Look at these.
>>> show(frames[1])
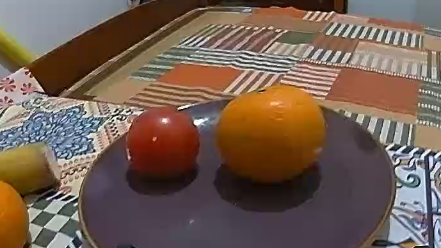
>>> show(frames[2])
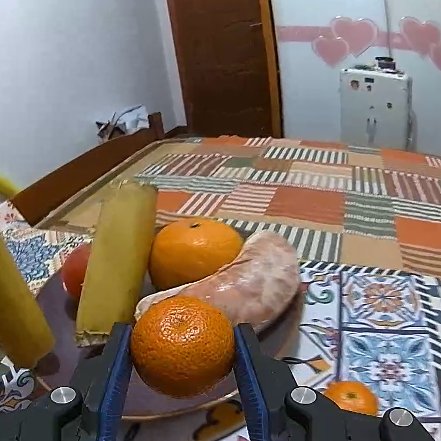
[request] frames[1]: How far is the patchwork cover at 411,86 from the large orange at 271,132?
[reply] Approx. 0.685 metres.
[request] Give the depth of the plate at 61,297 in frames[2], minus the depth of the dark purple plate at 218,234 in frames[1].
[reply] 0.033 metres.
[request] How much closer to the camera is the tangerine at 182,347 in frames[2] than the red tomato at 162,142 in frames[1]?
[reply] 0.139 metres.
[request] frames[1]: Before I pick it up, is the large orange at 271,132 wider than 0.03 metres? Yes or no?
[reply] Yes.
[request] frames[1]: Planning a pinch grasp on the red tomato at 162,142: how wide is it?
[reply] Approx. 0.048 metres.
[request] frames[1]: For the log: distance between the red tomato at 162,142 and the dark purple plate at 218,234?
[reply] Approx. 0.068 metres.
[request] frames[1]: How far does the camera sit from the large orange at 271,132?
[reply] Approx. 0.224 metres.
